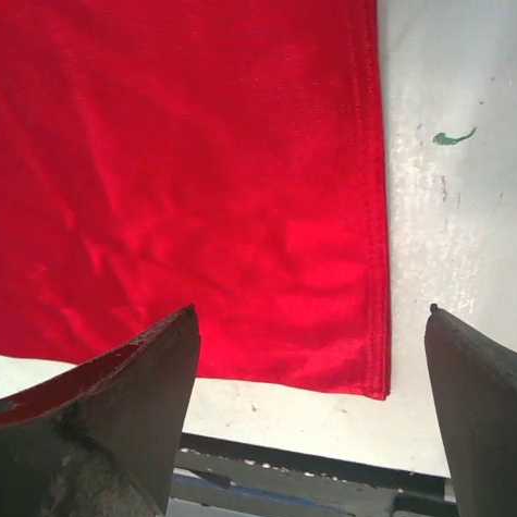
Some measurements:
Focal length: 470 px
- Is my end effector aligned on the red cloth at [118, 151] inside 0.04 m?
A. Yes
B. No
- B
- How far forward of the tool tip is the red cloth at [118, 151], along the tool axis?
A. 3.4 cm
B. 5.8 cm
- B
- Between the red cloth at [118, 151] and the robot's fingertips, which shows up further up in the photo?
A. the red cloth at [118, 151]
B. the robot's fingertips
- A
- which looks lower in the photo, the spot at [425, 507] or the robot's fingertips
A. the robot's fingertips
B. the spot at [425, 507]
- B
